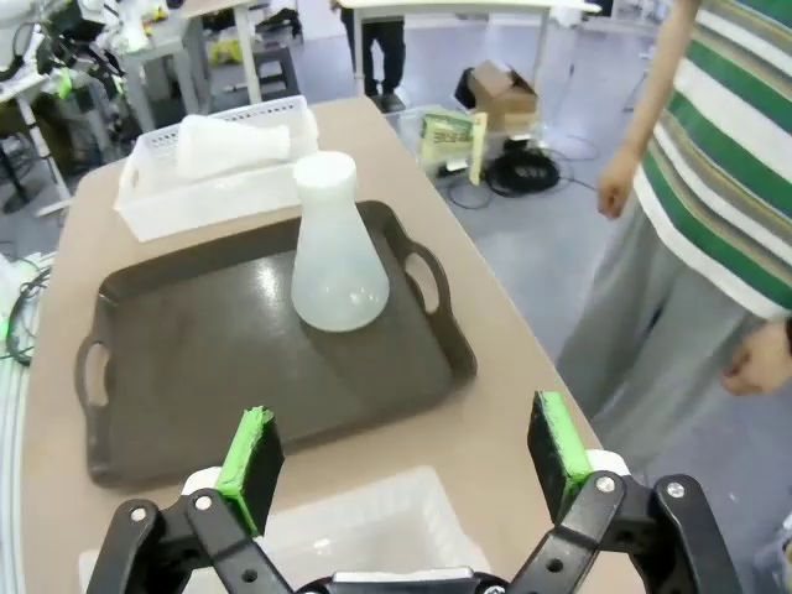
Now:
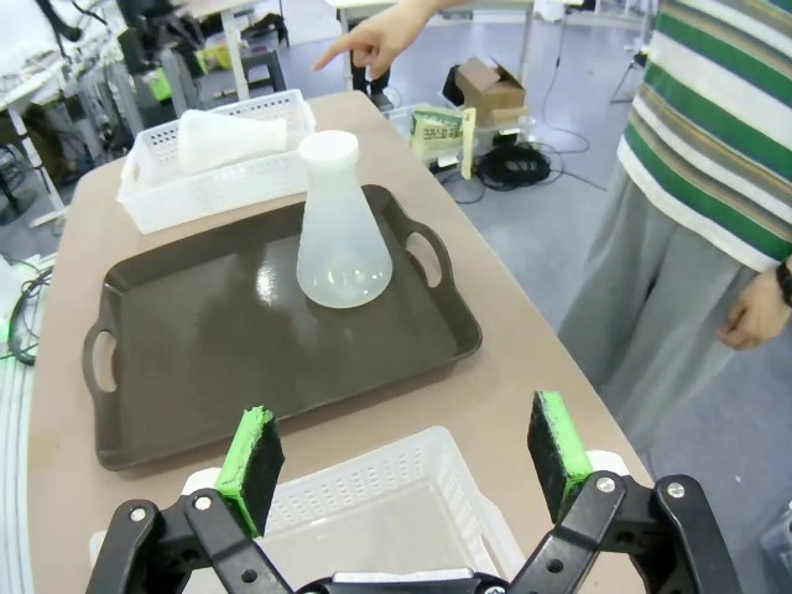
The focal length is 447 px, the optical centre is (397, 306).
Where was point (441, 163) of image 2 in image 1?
[449, 167]
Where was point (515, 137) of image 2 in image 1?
[525, 143]
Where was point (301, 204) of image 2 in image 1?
[298, 222]
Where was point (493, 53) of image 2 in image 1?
[507, 57]
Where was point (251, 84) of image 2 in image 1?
[263, 80]
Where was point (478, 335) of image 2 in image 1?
[473, 366]
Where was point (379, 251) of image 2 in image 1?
[376, 273]
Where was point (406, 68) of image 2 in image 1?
[419, 68]
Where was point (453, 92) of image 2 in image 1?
[465, 95]
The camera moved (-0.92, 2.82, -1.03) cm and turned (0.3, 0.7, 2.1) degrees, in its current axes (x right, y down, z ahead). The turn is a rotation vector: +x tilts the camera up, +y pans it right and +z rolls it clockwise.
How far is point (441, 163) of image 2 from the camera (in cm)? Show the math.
In image 1: (449, 167)
Lens distortion: small
Without the rotation = (449, 167) rotated by (-0.3, -0.7, -2.1) degrees = (438, 168)
Shift in y = 168 - 163 = 5 px, too small to triangulate
Depth by eye: about 202.7 cm
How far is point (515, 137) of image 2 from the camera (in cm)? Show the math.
In image 1: (525, 143)
Lens distortion: too large to triangulate
Depth by eye: about 219.8 cm
